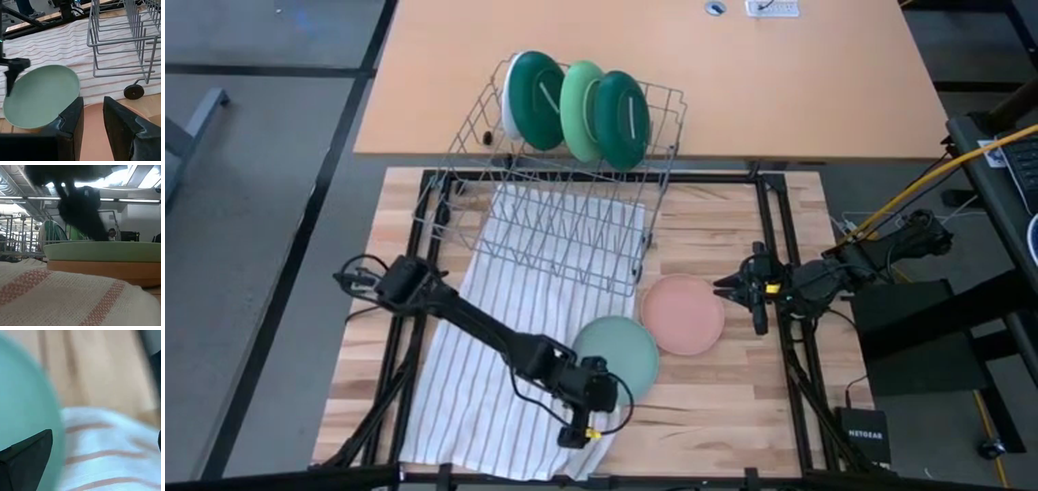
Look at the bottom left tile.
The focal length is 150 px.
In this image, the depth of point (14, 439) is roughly 155mm.
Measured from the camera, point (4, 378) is 166mm away.
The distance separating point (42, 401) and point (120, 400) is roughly 101mm.
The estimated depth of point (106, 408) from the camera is 185mm.
